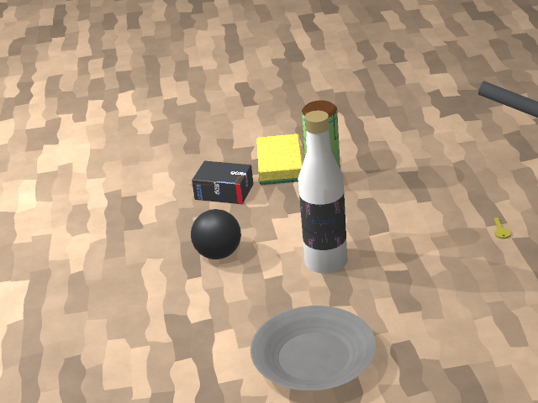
Q: At what distance from the camera does the bottle at (322, 200) appear?
A) 135 centimetres
B) 68 centimetres
A: A
Q: Which is further into the scene, the spot at (371, 21) or the spot at (338, 153)?
A) the spot at (371, 21)
B) the spot at (338, 153)
A: A
Q: nearer the camera? the spot at (305, 371) or the box at (223, 182)
A) the box at (223, 182)
B) the spot at (305, 371)
A: B
Q: i need the depth for the key at (501, 231)
A) 145 centimetres
B) 92 centimetres
C) 231 centimetres
A: A
